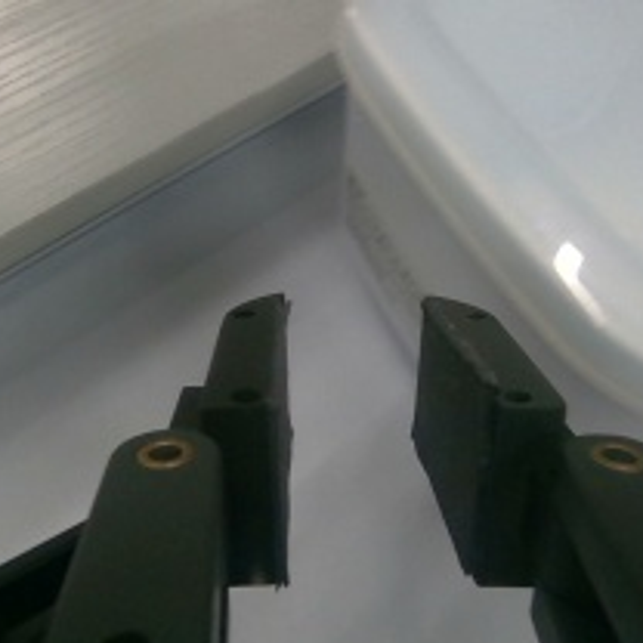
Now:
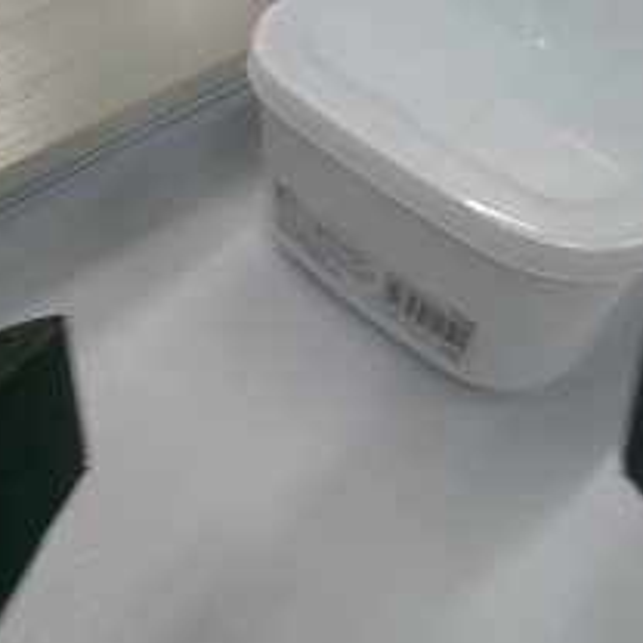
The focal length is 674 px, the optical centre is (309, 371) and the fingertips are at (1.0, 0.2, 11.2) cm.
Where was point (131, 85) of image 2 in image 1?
[187, 100]
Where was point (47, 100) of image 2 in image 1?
[81, 123]
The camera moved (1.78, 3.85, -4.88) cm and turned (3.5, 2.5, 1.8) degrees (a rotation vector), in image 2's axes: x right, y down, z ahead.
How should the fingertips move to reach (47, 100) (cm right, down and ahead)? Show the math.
In image 1: (81, 123)
Lens distortion: small
Corrected for the turn = (81, 123) rotated by (-3.5, -2.5, -1.8) degrees = (46, 173)
Shift in y = 173 − 100 = 73 px
Pixels from centre = 173 − 371 = -198 px
Depth = (focal length × move down − pixels from centre × move ahead) ÷ shift = (674 × 3.85 − (-198) × (-4.88)) ÷ 73 = (2594.9 − 966.24) ÷ 73 = 1628.66 ÷ 73 = 22.3 cm
Right of the camera = (x − centre x) × depth ÷ focal length = (47 − 309) × 22.3 ÷ 674 = -8.7 cm
Down from the camera = (y − centre y) × depth ÷ focal length = (100 − 371) × 22.3 ÷ 674 = -9.0 cm
Offset = (right, down, depth) − fingertips = (-8.7, -9.0, 22.3) − (1.0, 0.2, 11.2) = (-9.7, -9.2, 11.1) cm
Between the fingers? no
